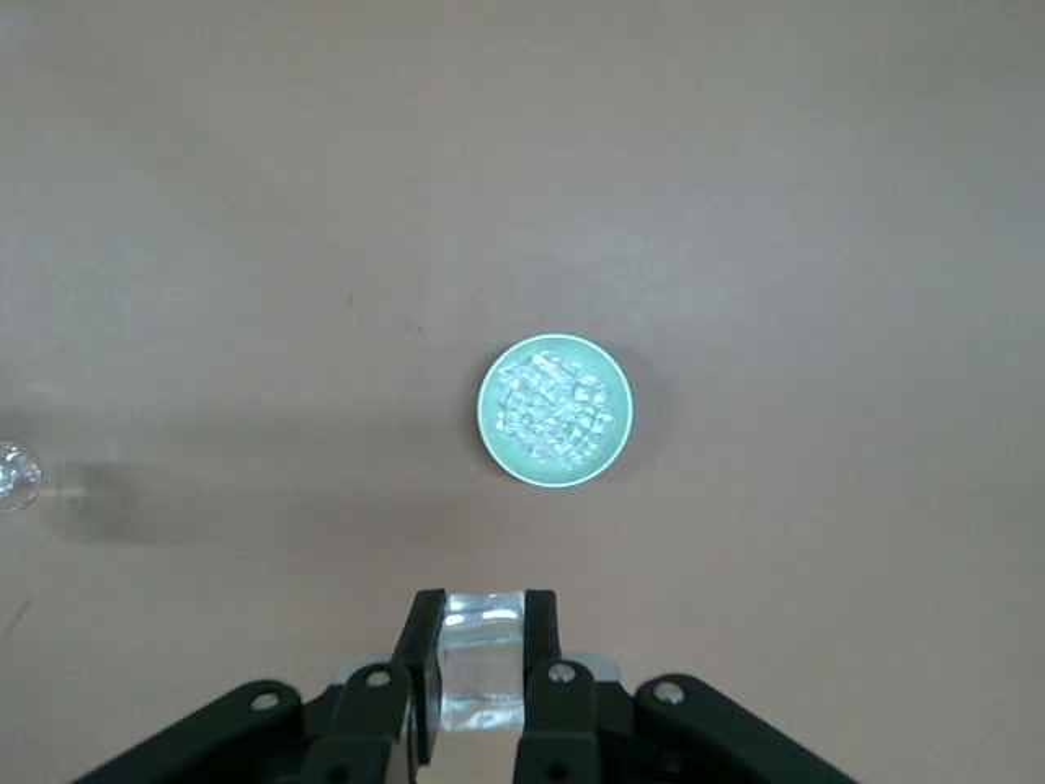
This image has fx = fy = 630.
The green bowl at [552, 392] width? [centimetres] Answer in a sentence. The width of the green bowl at [552, 392] is 13.8 centimetres.
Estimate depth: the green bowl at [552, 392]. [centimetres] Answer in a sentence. Seen from the camera, the green bowl at [552, 392] lies at a depth of 58.1 centimetres.
